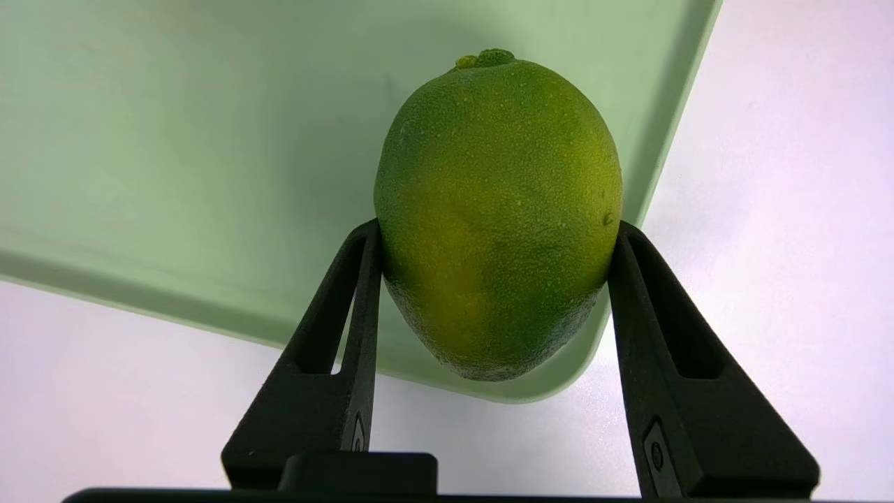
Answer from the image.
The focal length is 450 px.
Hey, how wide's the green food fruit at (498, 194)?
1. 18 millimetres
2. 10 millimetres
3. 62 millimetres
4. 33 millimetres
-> 3.
